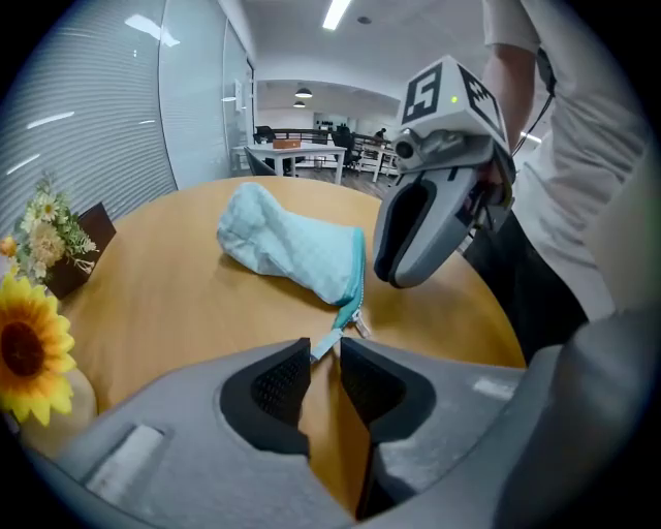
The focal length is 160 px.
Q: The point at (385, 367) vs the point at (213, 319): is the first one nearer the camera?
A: yes
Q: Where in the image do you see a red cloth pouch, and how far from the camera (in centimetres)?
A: not found
